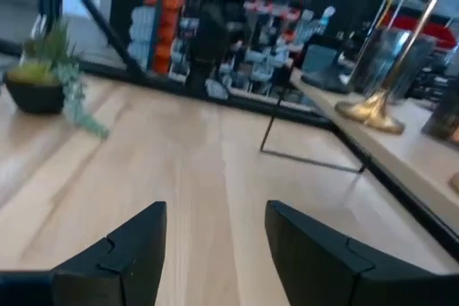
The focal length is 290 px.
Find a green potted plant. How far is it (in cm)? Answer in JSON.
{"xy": [44, 83], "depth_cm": 43.6}
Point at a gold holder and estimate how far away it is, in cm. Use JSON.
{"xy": [368, 112], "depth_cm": 27.8}
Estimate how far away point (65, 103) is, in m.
0.493
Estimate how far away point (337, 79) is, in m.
0.393
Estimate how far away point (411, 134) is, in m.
0.282
